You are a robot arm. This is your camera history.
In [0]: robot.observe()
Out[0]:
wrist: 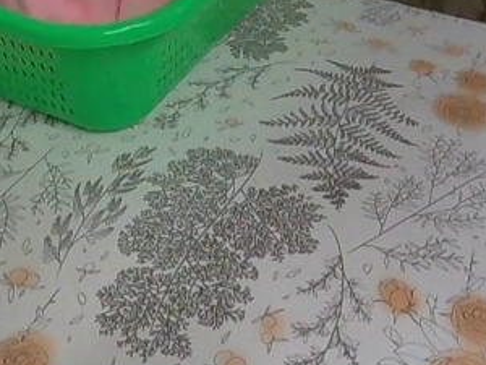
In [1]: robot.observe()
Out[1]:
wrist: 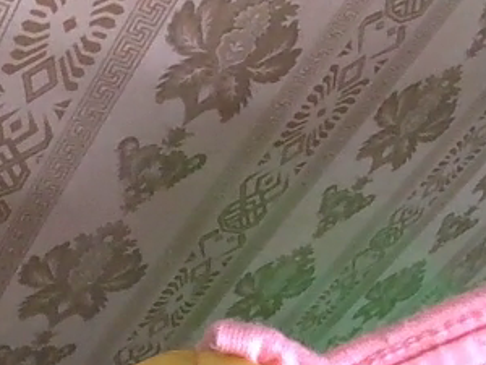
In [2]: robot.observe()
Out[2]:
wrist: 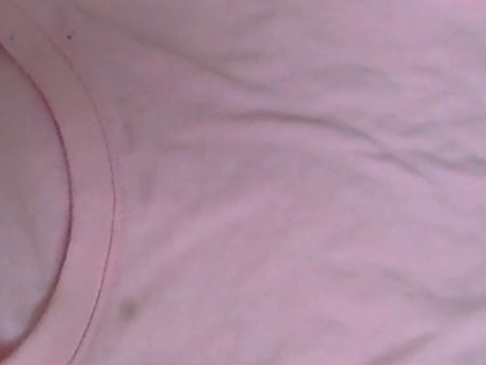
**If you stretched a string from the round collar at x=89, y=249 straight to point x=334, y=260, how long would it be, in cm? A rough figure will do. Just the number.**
10

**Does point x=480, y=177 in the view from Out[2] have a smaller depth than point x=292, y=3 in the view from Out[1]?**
No.

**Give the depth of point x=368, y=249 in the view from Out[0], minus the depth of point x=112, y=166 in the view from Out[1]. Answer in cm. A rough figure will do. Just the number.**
9

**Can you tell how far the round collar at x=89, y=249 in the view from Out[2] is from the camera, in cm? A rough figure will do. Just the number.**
22

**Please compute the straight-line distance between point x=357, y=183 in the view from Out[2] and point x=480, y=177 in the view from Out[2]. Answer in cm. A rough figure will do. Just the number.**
8

